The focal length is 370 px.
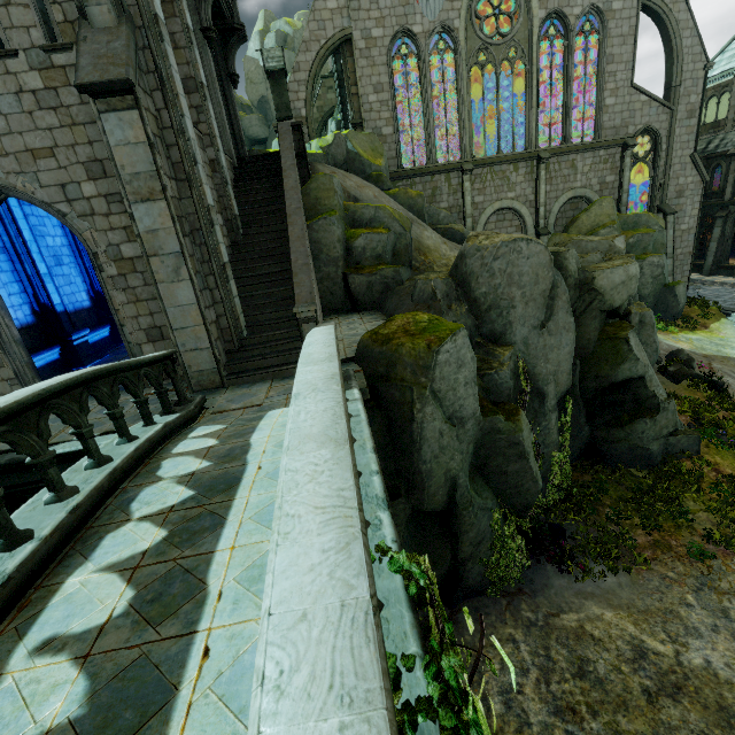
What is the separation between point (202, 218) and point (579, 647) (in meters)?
12.6

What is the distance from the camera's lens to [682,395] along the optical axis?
47.8ft

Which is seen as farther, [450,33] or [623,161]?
[623,161]

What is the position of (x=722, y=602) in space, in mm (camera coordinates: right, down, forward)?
(8214, 5427, 8492)

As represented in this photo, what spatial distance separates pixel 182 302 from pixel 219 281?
42.1 inches

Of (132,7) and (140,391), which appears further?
(132,7)

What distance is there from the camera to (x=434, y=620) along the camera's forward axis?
249cm

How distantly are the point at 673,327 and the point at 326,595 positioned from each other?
25.8 m

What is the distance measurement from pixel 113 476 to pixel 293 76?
23.6 meters

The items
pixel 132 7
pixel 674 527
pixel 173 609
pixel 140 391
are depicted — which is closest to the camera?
pixel 173 609

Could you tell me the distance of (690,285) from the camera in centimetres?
2900

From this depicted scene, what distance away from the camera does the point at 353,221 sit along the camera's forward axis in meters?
14.6

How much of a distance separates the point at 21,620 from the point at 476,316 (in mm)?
10201

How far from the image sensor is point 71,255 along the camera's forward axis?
14.1m

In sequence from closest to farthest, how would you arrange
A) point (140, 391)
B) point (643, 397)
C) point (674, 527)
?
1. point (140, 391)
2. point (674, 527)
3. point (643, 397)

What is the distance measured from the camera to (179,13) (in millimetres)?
9641

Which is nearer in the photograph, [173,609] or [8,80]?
[173,609]

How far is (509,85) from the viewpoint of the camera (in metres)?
32.2

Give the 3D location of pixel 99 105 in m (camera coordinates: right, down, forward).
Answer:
(-4.90, -4.79, 6.71)

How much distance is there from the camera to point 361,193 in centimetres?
1622

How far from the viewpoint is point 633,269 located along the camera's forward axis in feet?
37.7

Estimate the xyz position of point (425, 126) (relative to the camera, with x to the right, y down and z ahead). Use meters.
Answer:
(3.48, -14.45, 22.08)

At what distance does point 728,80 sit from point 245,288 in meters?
40.1
